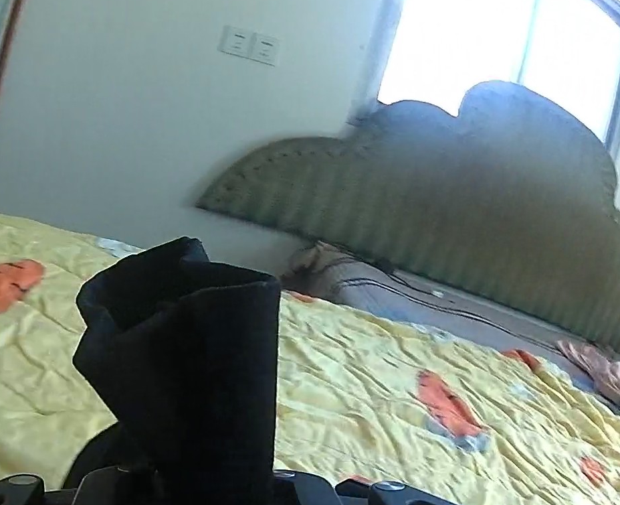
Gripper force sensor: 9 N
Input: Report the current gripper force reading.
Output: The gripper force sensor reads 9 N.
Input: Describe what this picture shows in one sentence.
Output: A tilted view of a bedroom shows a bed with a yellow patterned cover, a large curved headboard below a bright window, and a black fabric item in the foreground.
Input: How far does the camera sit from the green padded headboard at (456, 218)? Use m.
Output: about 1.64 meters
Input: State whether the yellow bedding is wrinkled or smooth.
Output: Wrinkled
